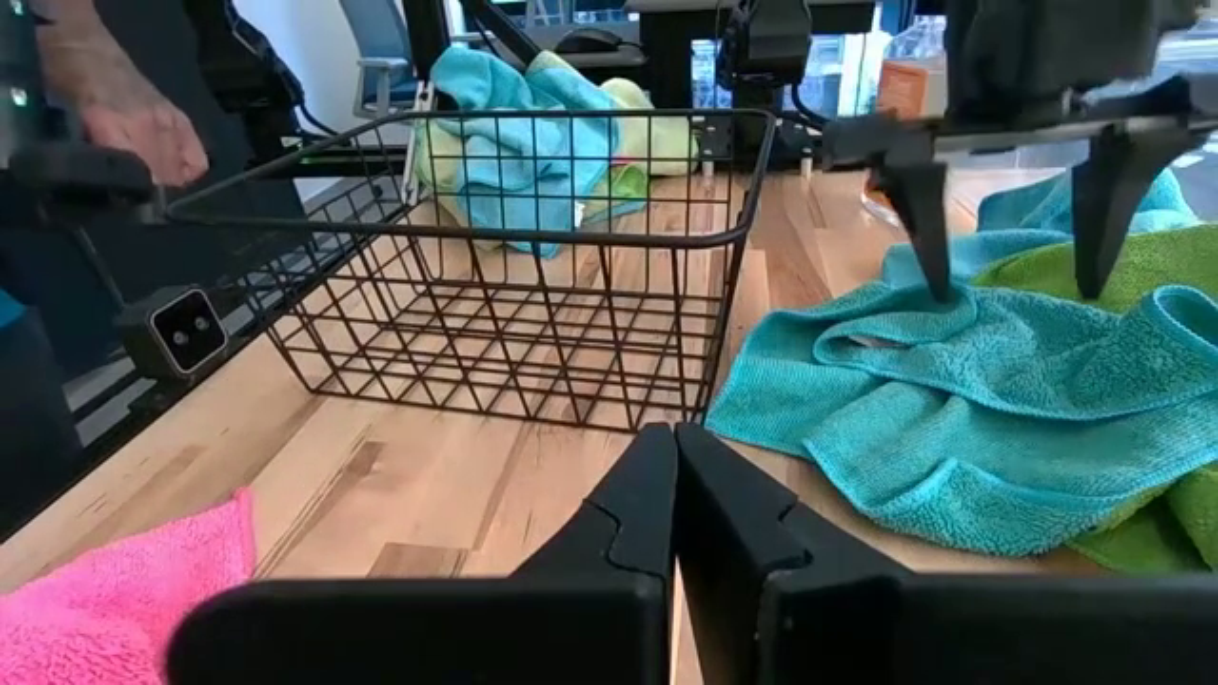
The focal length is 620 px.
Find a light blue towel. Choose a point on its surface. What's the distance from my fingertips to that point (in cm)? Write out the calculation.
Where the fingertips would meet: pixel (680, 447), depth ≈ 10.9 cm
Light blue towel: pixel (505, 179), depth ≈ 53.7 cm
Forward = object depth - fingertip depth = 53.7 - 10.9 = 42.8 cm
Right of the fingertips ≈ -11.1 cm
Down from the fingertips ≈ -16.0 cm
Straight-line distance = √(forward² + right² + down²) = √(42.8² + (-11.1)² + (-16.0)²) = 47.0 cm
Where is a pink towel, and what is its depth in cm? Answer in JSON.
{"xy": [90, 619], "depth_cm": 22.8}
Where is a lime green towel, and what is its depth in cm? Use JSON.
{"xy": [1161, 539], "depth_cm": 23.7}
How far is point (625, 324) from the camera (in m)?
0.426
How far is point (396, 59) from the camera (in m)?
2.988
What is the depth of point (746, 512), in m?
0.071
